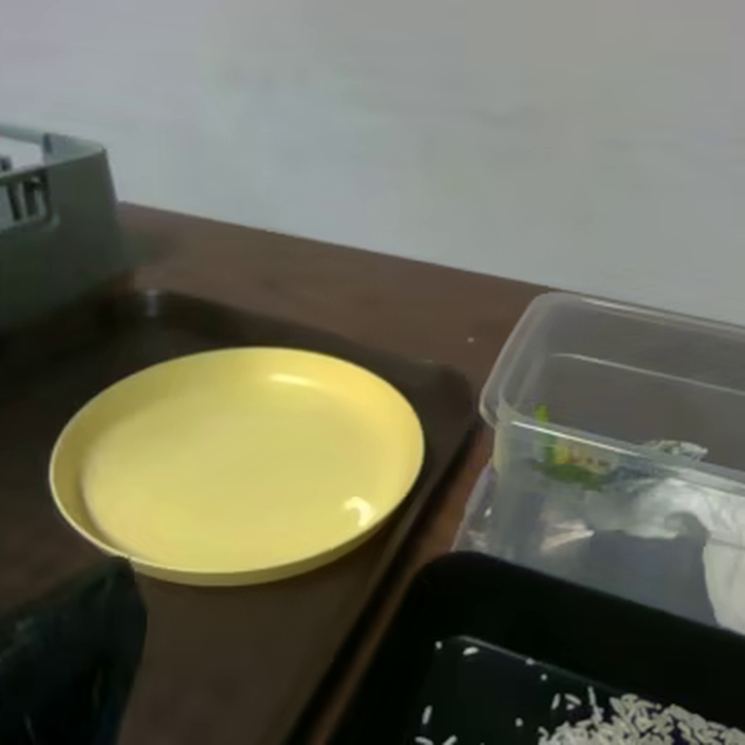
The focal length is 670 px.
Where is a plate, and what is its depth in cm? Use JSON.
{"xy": [239, 462], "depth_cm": 36.3}
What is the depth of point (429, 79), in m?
0.561
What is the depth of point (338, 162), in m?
0.618
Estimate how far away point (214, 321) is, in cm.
48.9
